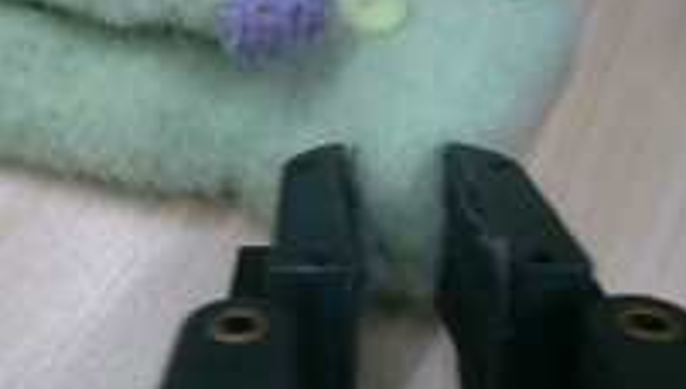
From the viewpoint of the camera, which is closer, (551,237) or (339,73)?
(551,237)

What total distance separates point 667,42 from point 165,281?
0.10 m

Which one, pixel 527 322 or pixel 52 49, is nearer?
pixel 527 322

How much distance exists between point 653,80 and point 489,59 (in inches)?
2.07

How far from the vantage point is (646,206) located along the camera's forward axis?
0.414 ft

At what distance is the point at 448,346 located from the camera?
0.11 metres

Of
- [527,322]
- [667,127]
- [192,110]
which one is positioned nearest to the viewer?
[527,322]

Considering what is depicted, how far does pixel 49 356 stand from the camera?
0.11 m

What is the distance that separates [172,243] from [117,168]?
0.01 metres

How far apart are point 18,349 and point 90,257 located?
0.053 ft

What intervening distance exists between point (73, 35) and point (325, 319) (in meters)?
0.05

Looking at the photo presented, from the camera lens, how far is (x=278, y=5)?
0.09 meters

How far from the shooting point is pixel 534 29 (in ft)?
0.35

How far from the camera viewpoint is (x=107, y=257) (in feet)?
0.37

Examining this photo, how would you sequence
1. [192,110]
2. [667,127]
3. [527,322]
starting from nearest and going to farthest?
[527,322], [192,110], [667,127]

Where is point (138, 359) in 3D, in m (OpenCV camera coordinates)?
(-0.029, 0.024, 0.107)

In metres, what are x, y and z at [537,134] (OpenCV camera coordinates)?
(0.034, -0.011, 0.129)

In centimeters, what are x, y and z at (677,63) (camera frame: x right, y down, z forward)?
(6.3, -2.5, 13.9)

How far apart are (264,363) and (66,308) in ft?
0.19

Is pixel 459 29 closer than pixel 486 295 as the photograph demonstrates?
No

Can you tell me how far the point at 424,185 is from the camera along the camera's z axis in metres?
0.09

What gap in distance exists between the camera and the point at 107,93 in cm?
9.3

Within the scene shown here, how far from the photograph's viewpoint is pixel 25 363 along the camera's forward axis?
10.5 centimetres
